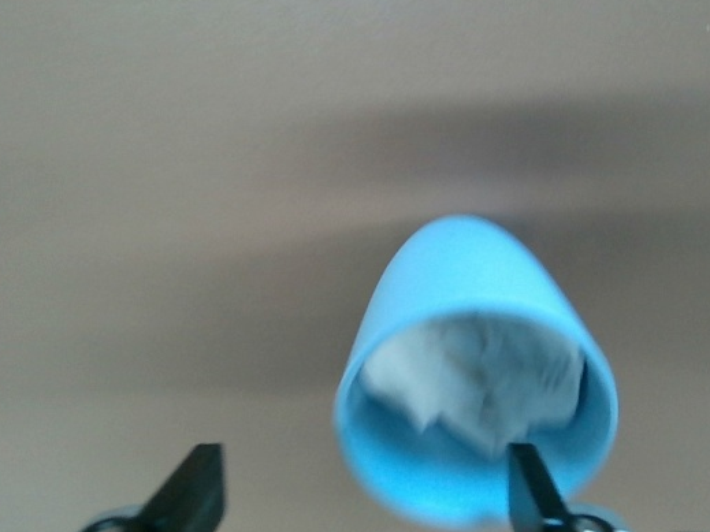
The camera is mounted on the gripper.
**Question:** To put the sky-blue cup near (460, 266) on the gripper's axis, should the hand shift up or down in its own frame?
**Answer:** up

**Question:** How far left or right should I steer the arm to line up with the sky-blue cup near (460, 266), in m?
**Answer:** 0.032 metres right

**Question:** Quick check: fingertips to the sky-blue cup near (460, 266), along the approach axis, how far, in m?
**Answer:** 0.032 metres

